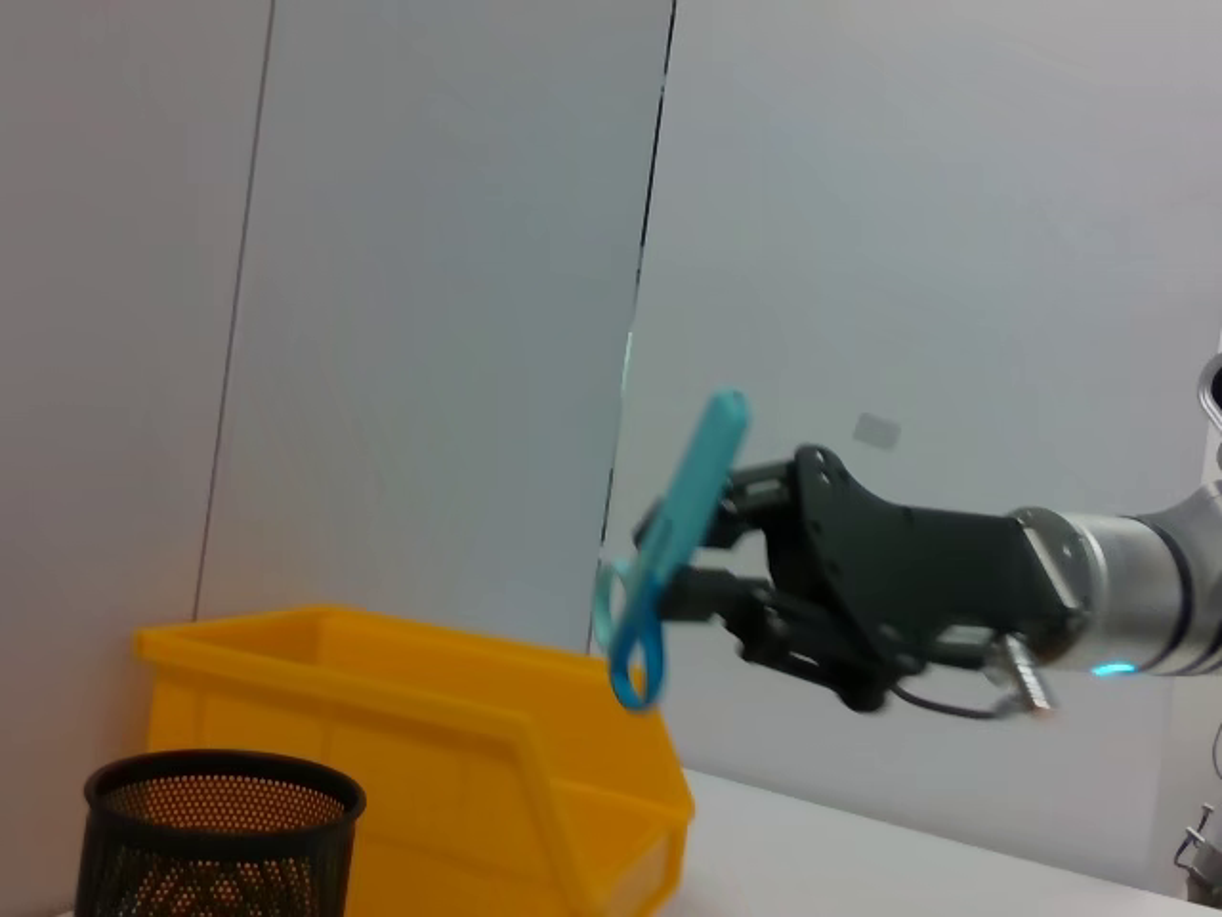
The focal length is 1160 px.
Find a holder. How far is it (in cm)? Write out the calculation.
Location: (220, 841)
Edge pixels: (84, 832), (354, 832)
Span in the image = 354 − 84 = 270 px
Actual span ≈ 7.5 cm
Depth = focal length × actual span / span in the image = 1160 × 7.5 / 270 = 32.2 cm
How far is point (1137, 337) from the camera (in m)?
0.763
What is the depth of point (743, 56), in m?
0.871
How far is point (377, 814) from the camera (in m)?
0.458
